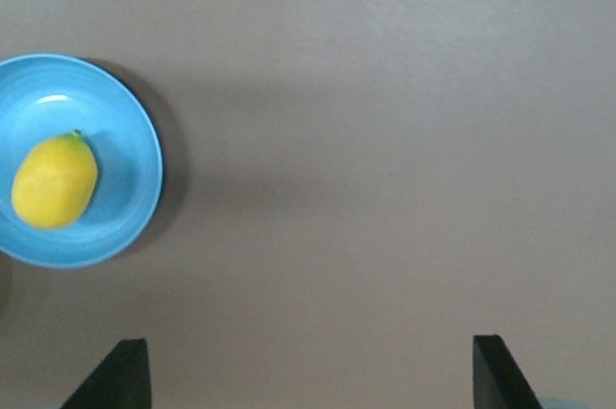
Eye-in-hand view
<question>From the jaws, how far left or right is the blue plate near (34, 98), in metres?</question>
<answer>Left by 0.272 m.</answer>
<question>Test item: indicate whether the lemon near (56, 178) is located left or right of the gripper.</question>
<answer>Left.</answer>
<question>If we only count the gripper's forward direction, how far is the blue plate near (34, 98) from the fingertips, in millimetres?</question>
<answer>345 mm.</answer>
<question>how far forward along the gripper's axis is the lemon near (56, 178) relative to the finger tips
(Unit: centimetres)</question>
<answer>29.4 cm.</answer>
